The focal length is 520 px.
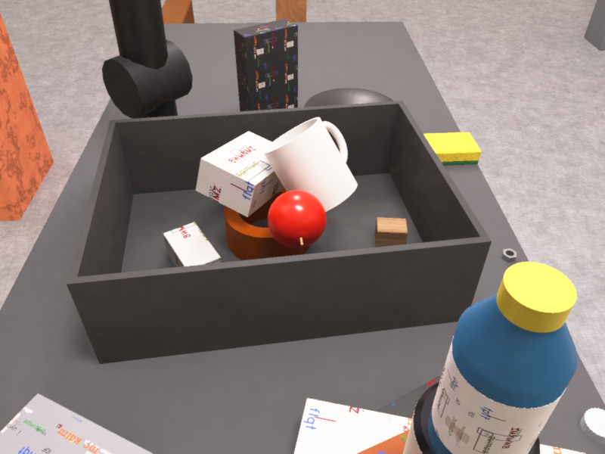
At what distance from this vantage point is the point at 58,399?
51.3cm

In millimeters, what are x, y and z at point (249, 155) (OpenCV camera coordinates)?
(-65, -88, 643)

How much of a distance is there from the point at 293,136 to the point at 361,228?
0.157 metres

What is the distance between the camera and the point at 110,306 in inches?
19.40

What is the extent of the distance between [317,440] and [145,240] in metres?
0.368

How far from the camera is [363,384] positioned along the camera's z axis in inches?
20.77

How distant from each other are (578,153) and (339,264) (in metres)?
2.139

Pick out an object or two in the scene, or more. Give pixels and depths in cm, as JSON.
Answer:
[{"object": "bottle", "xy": [506, 365], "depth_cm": 23.2}, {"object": "nut", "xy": [509, 255], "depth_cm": 67.2}, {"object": "box", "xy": [239, 175], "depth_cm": 60.0}]

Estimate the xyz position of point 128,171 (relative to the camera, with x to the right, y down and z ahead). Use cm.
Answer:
(-24.4, -7.8, 73.8)

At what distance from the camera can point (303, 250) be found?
664 millimetres

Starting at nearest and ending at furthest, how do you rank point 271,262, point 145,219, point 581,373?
point 271,262, point 581,373, point 145,219

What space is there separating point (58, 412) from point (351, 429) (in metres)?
0.245

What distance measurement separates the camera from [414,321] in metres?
0.578

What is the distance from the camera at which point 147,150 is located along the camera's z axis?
0.722m

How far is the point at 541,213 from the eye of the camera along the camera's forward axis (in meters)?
1.951

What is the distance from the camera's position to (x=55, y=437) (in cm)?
41.8

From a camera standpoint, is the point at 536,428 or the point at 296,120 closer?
the point at 536,428

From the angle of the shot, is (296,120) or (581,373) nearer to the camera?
(581,373)
